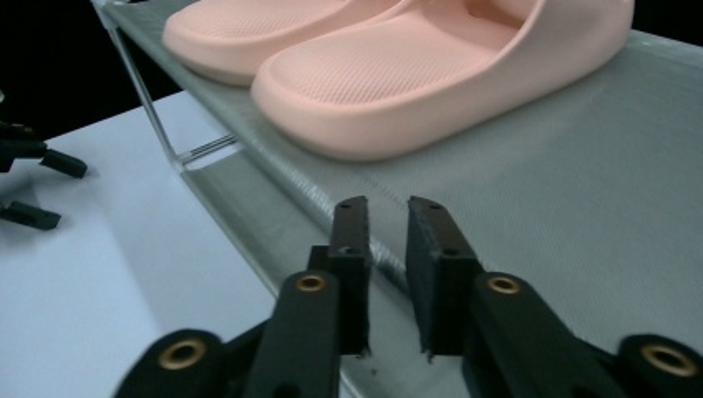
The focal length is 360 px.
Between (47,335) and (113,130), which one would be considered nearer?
(47,335)

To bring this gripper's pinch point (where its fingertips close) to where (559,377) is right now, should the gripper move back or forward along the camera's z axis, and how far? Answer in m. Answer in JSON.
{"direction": "back", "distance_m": 0.065}

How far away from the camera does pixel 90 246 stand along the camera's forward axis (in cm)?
36.3

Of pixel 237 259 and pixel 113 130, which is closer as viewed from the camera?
pixel 237 259

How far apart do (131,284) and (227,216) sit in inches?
4.25

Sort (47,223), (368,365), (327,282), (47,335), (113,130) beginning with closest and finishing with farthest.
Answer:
1. (327,282)
2. (368,365)
3. (47,335)
4. (47,223)
5. (113,130)

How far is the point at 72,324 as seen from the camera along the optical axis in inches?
12.08

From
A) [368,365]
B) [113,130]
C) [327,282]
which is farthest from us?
[113,130]

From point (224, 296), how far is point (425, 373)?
18.3cm

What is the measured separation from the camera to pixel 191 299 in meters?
0.321

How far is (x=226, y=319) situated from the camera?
1.008 feet

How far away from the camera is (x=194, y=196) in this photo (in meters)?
0.408

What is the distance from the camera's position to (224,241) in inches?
14.34

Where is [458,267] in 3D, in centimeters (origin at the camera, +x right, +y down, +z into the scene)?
(2.2, 1.4, 7.3)

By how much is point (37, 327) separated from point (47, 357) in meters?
0.034

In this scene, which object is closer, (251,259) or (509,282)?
(509,282)

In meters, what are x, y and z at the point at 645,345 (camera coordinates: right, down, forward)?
(0.046, 0.023, 0.055)

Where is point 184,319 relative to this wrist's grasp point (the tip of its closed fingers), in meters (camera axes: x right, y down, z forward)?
(-0.151, 0.094, 0.196)

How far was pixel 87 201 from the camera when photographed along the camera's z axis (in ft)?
1.334

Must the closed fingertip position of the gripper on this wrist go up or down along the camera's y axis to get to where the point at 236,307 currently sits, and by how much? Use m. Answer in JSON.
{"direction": "down", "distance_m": 0.086}

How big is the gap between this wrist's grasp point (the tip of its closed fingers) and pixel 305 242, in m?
0.254

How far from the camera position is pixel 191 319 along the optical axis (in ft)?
1.010

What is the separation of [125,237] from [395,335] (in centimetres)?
29.0

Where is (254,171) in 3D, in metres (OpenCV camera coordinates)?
(-0.114, -0.034, 0.431)

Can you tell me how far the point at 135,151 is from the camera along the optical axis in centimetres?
46.5

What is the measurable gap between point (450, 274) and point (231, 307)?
0.283 meters

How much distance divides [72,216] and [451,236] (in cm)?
45.2
